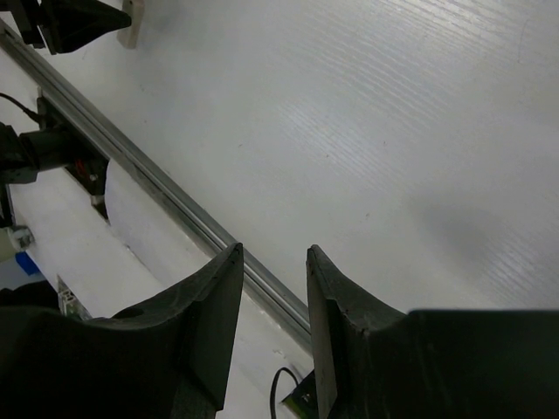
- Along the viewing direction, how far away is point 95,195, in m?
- approximately 0.575m
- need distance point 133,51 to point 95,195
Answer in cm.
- approximately 28.1cm
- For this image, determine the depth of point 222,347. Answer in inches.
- approximately 4.4in
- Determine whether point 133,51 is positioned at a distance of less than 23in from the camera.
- yep
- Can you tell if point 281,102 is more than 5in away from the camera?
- yep
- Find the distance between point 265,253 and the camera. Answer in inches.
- approximately 14.9in
